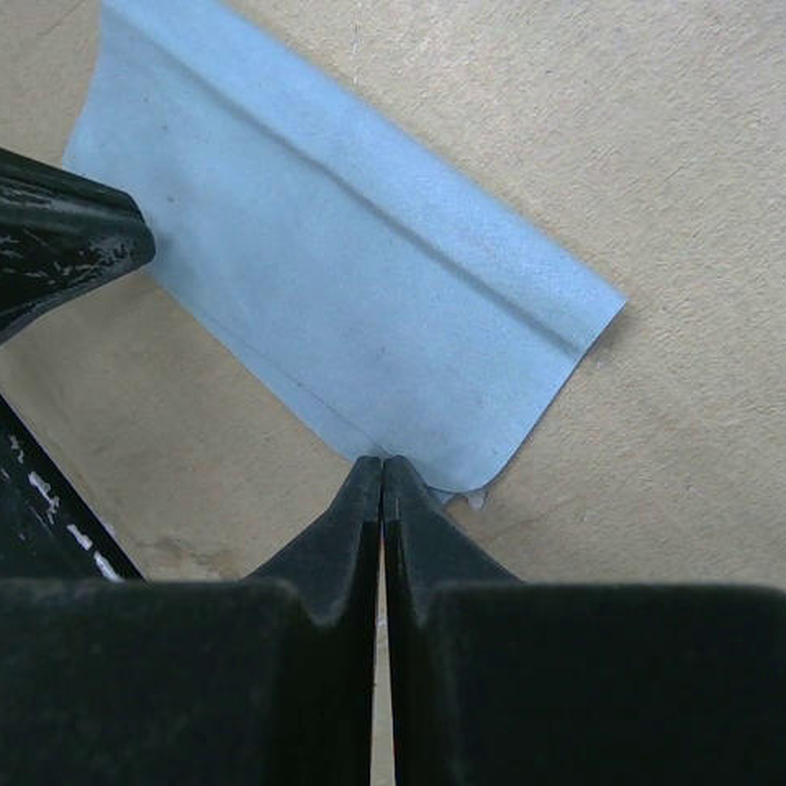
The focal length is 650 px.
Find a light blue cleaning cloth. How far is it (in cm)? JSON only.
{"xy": [411, 318], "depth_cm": 14.4}
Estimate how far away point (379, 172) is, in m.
0.139
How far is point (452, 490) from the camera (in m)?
0.148
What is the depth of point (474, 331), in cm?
13.9
